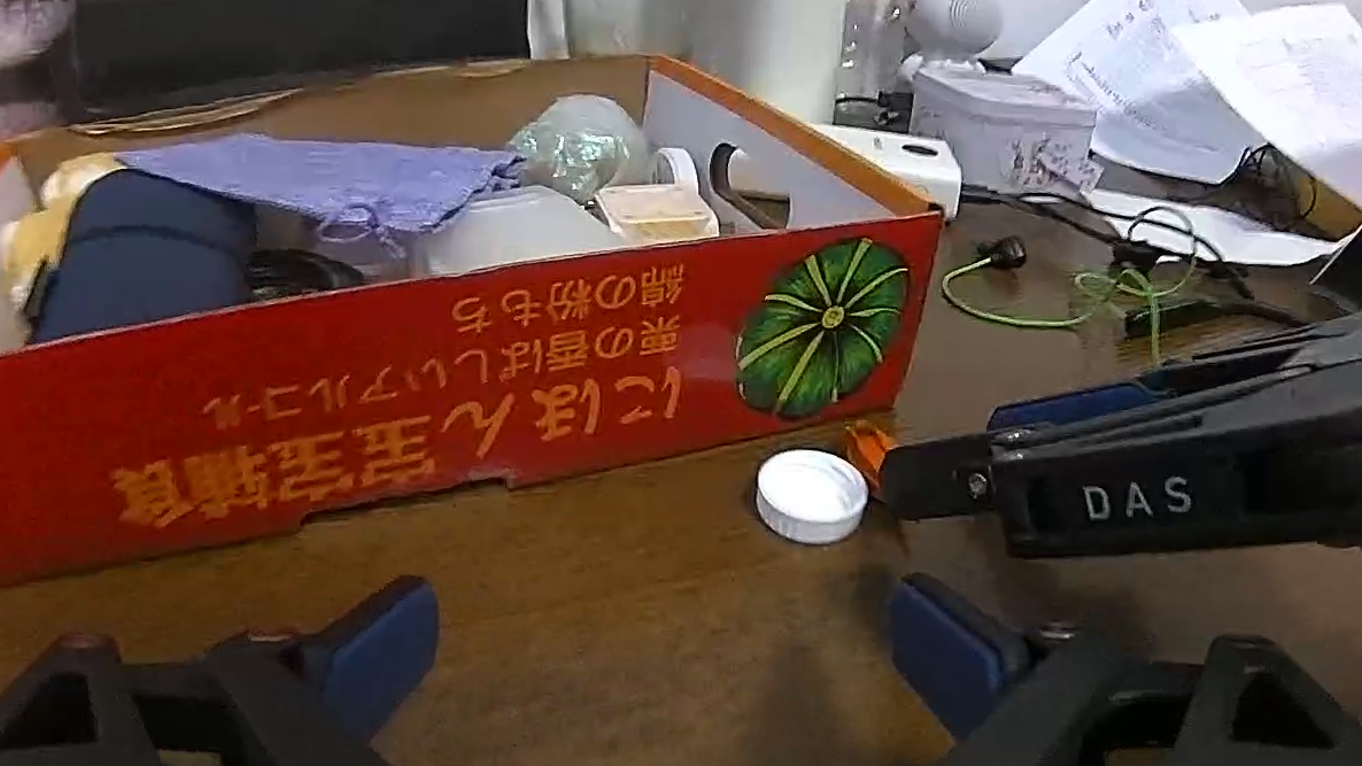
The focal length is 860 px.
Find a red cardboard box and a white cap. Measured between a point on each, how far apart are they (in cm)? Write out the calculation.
Red cardboard box: at (7, 459), depth ~ 16.1 cm
White cap: at (811, 496), depth ~ 22.5 cm
Offset in the image plane ~ 19.8 cm
Depth offset = 22.5 - 16.1 = 6.4 cm
Distance = sqrt(offset in the image plane**2 + depth offset**2) = sqrt(19.8**2 + 6.4**2) = 20.8 cm
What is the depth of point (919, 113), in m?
0.488
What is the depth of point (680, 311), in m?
0.221
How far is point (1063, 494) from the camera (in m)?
0.141
